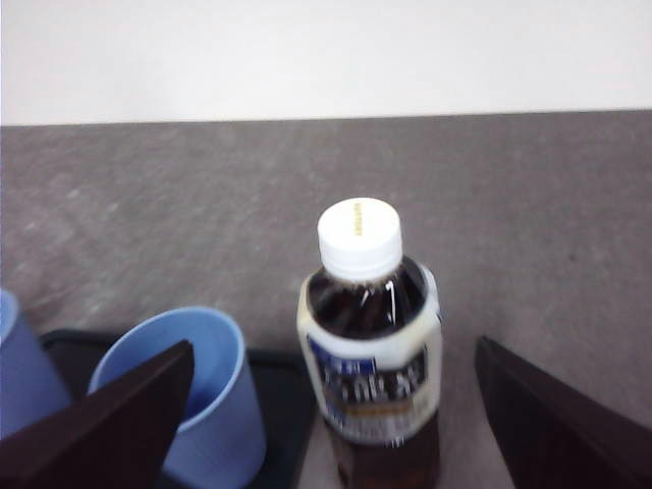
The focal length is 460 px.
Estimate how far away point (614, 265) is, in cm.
40.1
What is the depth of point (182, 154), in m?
0.636
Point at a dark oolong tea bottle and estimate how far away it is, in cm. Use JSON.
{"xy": [372, 357], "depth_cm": 17.2}
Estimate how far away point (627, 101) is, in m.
0.586
